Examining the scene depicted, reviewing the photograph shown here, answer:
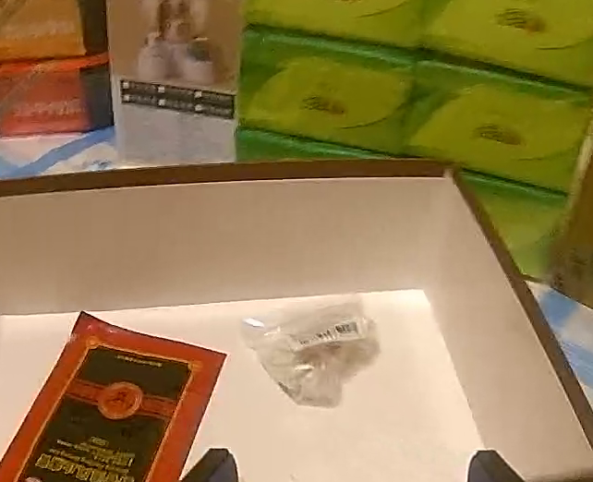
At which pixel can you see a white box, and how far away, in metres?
(174, 54), 0.564 metres

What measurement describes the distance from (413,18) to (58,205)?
271 millimetres

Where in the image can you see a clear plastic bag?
(312, 355)

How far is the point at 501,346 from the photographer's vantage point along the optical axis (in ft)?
1.264

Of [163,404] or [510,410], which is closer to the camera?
[510,410]

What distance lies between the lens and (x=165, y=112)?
600mm

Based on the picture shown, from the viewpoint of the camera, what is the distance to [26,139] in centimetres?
68.3

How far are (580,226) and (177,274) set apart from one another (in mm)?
301

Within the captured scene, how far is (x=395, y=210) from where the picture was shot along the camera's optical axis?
1.540 ft

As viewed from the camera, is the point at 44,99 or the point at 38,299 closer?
the point at 38,299

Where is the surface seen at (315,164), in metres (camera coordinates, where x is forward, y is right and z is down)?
(0.448, 0.012, -0.050)

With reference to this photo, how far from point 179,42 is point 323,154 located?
0.156 meters

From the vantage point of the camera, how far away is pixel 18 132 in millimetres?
684

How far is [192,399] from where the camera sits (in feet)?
1.416

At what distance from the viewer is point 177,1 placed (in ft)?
1.753

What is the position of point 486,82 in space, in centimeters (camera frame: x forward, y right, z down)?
(47.2, 13.4, -11.5)

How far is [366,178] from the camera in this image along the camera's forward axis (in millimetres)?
450

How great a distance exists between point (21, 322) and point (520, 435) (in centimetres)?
34.9

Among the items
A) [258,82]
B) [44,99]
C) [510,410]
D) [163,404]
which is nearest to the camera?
[510,410]
